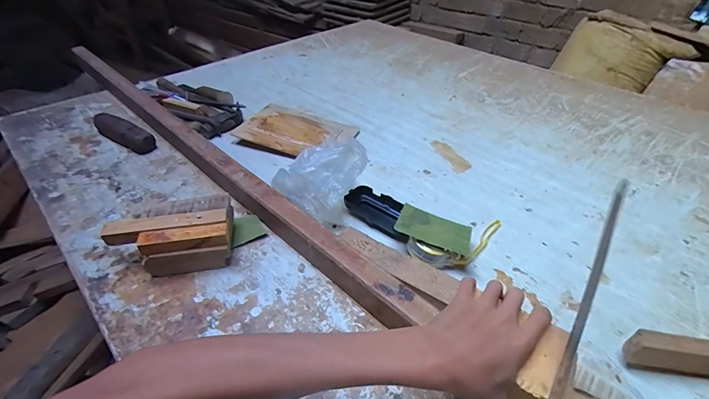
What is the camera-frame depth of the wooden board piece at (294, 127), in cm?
71.5
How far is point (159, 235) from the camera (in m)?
0.44
